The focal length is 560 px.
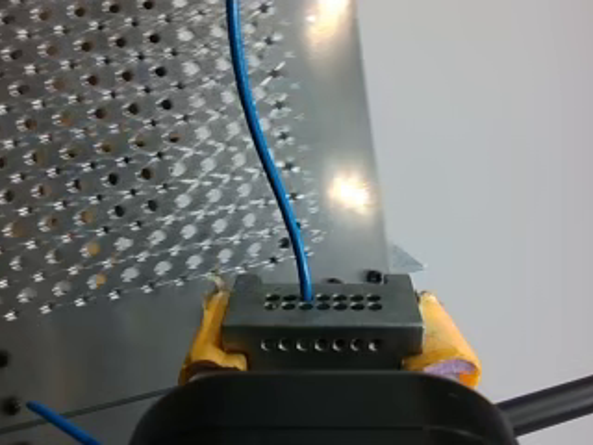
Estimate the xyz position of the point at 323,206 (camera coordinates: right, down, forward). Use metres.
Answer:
(0.018, -0.011, 0.377)

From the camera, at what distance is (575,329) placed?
46.1 cm

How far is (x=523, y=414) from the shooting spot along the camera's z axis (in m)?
0.452

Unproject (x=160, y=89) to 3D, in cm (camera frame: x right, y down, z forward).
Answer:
(-8.4, -8.2, 35.1)

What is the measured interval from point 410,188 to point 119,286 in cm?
21.2

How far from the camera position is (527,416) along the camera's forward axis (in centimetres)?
45.1

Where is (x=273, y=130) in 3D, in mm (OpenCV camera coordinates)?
(-15, -60, 367)

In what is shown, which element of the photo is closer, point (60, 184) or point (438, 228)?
point (60, 184)

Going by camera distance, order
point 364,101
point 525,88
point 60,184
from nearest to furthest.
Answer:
point 60,184
point 364,101
point 525,88

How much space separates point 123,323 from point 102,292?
2.4 centimetres

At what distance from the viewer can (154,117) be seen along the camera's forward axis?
1.152ft

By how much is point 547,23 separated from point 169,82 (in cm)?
27.8

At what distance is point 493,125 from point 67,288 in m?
0.316

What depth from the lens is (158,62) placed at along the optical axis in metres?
0.349

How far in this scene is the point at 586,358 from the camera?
0.471 meters

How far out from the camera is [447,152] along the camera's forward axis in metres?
0.408

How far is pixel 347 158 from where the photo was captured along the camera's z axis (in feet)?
1.239

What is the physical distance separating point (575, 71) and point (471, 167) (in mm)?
110

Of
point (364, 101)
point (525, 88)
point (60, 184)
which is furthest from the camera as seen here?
point (525, 88)

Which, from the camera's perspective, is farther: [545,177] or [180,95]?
[545,177]

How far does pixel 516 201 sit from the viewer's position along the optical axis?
0.427 m

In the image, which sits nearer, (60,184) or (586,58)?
(60,184)

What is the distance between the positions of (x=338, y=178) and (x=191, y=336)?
0.143 meters
